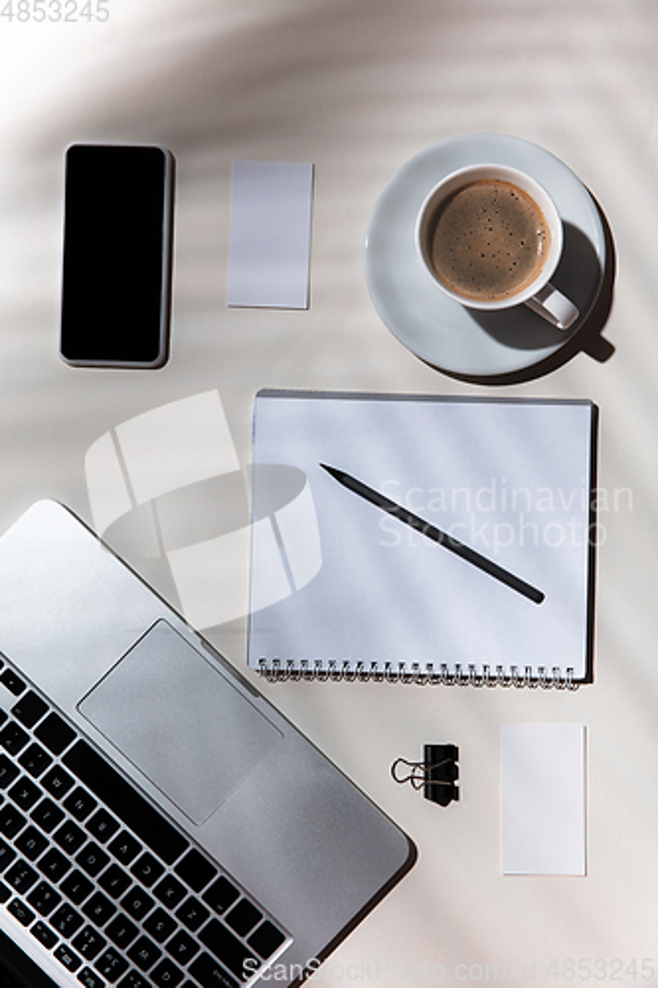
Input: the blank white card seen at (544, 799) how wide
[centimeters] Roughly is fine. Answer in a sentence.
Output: To grasp the blank white card seen at (544, 799), the gripper must open about 5 centimeters.
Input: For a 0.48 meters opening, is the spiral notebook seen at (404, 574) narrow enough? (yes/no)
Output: yes
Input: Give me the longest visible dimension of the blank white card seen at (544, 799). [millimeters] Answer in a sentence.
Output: The physical length of the blank white card seen at (544, 799) comes to roughly 92 millimeters.
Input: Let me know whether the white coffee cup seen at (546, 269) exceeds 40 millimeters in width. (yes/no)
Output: yes
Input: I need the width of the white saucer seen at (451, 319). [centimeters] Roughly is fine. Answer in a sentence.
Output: The true width of the white saucer seen at (451, 319) is 15 centimeters.
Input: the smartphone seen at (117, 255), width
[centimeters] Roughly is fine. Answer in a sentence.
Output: Side to side, the width of the smartphone seen at (117, 255) is about 7 centimeters.
